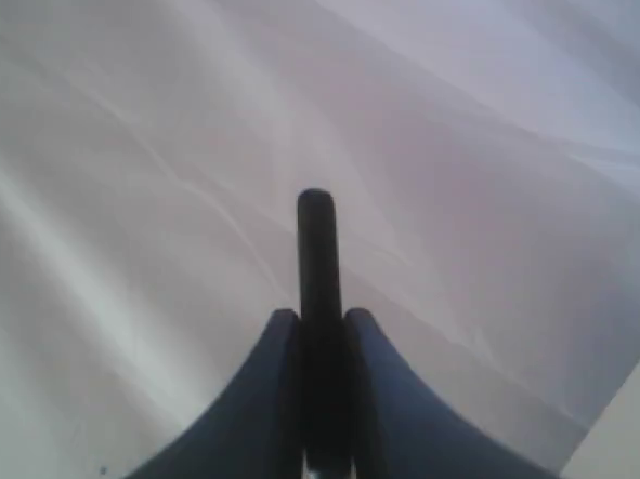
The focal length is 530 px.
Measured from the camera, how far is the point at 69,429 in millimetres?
662

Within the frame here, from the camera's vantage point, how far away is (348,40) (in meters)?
0.595

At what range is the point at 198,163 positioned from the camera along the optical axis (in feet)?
2.038

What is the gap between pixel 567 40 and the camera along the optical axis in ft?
1.906

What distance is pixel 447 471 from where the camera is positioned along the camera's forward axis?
0.063 m

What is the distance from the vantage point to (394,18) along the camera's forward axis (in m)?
0.588

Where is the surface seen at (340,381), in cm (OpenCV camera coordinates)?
(0.4, 2.8, 10.7)

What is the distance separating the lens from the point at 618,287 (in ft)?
2.009

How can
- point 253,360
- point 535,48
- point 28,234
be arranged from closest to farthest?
point 253,360, point 535,48, point 28,234

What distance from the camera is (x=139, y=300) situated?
641mm

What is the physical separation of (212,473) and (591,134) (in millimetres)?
631

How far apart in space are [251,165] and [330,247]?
1.683 feet

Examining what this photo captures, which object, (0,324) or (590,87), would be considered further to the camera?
(0,324)

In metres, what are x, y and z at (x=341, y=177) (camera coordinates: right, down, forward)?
(0.025, -0.071, 0.609)

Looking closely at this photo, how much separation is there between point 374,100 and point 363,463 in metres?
0.545

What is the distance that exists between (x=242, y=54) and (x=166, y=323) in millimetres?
330

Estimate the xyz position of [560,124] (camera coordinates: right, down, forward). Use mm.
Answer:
(266, -128, 594)

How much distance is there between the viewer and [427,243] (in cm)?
61.4

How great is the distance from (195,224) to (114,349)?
18.3cm

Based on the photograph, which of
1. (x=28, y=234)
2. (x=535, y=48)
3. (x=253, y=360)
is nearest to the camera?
(x=253, y=360)

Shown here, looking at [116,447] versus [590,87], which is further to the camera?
[116,447]

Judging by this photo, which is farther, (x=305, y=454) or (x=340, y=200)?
(x=340, y=200)

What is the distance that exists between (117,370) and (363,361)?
2.064ft
